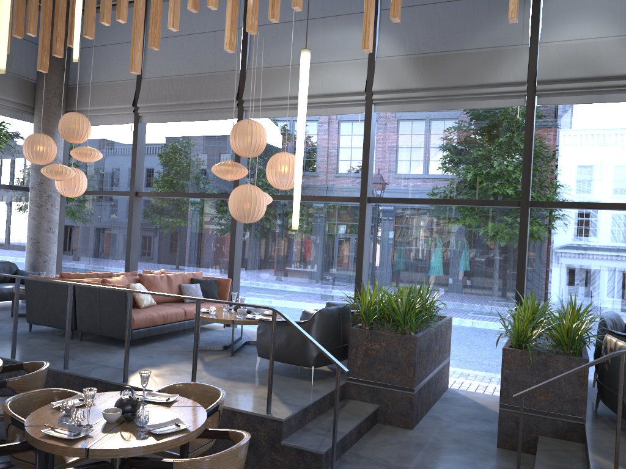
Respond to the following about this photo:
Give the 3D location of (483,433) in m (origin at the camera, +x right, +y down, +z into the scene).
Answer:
(1.65, 1.92, 5.24)

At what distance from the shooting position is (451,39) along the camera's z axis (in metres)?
7.00

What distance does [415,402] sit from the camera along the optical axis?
17.3ft

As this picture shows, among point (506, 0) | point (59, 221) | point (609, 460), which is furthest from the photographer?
point (59, 221)

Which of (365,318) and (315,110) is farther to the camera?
(315,110)

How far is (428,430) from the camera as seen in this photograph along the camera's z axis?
206 inches

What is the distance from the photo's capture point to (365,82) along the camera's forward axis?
743cm

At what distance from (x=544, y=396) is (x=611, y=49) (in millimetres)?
4078

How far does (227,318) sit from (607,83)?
515 centimetres

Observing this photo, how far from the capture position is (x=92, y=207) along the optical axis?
9793mm

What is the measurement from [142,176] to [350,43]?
4195 millimetres

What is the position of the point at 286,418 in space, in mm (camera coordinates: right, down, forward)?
(-210, 1457, 4285)

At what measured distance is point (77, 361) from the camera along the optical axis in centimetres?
562

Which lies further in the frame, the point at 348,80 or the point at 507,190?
the point at 348,80

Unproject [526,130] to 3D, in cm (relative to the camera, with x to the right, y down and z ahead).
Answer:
(258, -126, 657)

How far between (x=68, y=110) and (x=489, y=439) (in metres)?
8.73

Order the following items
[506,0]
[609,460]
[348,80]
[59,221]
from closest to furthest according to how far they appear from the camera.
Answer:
[609,460]
[506,0]
[348,80]
[59,221]

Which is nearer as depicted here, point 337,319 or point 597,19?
point 337,319

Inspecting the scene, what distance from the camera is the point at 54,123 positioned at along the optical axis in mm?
9487

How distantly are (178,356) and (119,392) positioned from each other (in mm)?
2150

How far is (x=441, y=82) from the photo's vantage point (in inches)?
275

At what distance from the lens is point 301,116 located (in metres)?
3.06

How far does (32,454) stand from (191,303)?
4.13 m
